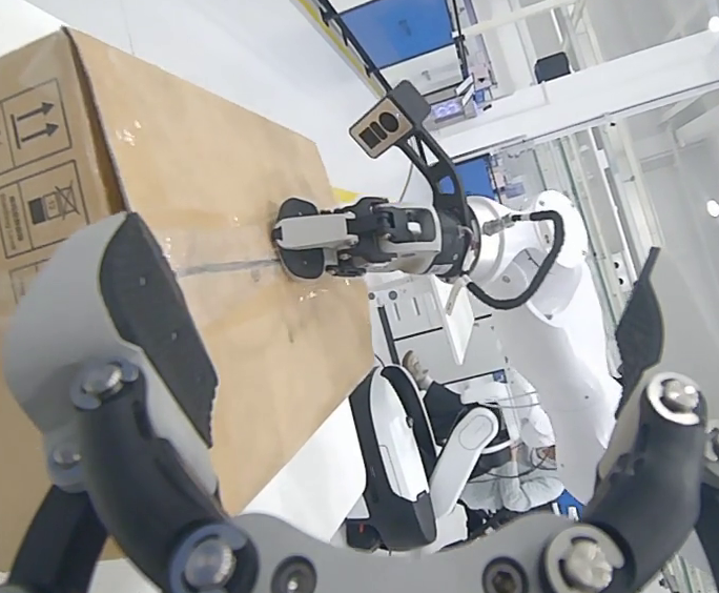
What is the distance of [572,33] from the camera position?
5.845 metres

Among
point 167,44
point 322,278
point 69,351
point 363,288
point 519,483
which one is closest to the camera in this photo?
point 69,351

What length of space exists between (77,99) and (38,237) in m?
0.064

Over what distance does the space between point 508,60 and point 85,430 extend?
6898 millimetres

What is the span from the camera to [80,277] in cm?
8.8

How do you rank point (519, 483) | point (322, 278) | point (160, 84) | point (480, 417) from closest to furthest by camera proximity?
point (160, 84), point (322, 278), point (480, 417), point (519, 483)

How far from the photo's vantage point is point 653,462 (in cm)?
7.0

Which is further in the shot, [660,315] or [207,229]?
[207,229]

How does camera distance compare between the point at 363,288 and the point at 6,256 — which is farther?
the point at 363,288

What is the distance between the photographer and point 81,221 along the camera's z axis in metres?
0.222

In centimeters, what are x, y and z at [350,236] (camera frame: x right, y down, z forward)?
(-0.5, -4.2, 34.2)

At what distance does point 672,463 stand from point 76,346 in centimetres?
9.1

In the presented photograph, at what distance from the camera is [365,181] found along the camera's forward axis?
12.778 feet

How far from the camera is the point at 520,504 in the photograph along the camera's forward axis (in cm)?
258.8

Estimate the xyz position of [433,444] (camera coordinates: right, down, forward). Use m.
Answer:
(0.337, 0.656, 2.326)

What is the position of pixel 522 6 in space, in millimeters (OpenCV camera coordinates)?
(2033, -3614, 5700)

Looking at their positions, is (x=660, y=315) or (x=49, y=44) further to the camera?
(x=49, y=44)

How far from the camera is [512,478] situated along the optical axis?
8.392 feet

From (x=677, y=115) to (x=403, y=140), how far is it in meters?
7.216

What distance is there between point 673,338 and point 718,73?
5963mm

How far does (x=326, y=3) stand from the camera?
3.693 meters

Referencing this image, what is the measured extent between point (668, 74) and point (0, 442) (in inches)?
234.57

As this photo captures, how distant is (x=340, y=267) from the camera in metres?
0.370
